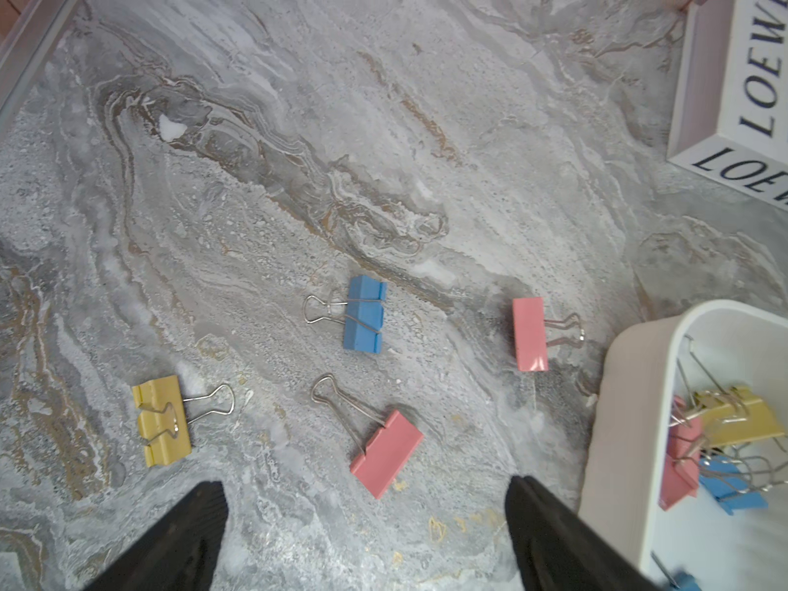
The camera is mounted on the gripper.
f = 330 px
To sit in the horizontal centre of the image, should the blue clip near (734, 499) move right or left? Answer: Left.
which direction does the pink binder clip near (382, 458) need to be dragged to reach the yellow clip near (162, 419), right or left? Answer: Left.
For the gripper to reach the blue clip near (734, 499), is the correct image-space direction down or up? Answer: Down.
